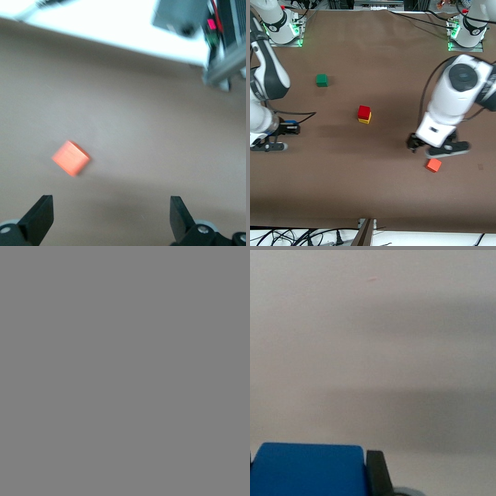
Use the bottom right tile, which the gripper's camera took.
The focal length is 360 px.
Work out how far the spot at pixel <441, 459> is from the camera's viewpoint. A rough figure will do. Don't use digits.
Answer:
Thirteen inches
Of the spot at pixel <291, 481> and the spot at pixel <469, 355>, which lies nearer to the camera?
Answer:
The spot at pixel <291, 481>
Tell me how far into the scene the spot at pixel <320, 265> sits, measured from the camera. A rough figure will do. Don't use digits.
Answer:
Eleven inches
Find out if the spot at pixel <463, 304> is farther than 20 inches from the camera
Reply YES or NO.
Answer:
NO
